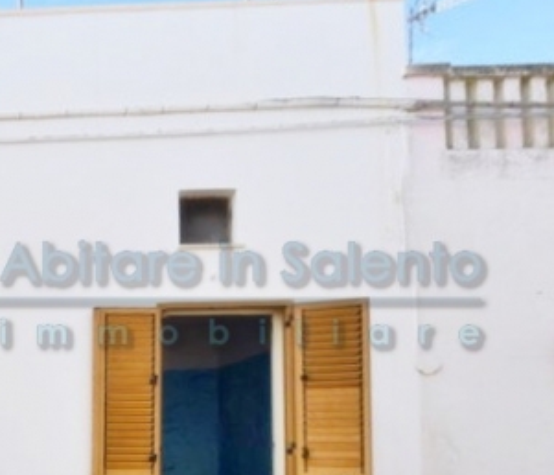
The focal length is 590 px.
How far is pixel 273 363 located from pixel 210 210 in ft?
5.14

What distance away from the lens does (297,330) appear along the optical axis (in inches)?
215

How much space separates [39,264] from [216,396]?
19.5 feet

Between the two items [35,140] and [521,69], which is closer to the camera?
[35,140]

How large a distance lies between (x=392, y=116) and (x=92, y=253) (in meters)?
2.96

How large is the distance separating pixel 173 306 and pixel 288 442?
1.63 meters

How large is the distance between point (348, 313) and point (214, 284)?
121cm

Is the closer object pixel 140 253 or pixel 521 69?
pixel 140 253

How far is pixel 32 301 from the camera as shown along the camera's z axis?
16.2 ft

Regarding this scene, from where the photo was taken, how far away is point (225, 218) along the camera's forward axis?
5.69 m

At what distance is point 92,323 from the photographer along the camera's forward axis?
16.5ft

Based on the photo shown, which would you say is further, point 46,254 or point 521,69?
point 521,69

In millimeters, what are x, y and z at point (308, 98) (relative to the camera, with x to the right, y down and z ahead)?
(215, -1224, 5686)

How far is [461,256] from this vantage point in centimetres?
577

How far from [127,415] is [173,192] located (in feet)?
6.67

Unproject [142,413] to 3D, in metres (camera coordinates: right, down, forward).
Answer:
(-1.19, 1.56, 5.01)

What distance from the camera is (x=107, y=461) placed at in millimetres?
4848

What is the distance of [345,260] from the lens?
218 inches

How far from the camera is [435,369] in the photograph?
5.53 m

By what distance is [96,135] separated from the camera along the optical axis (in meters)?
5.27

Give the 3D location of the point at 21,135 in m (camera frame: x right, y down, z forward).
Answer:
(-2.33, -0.93, 5.15)
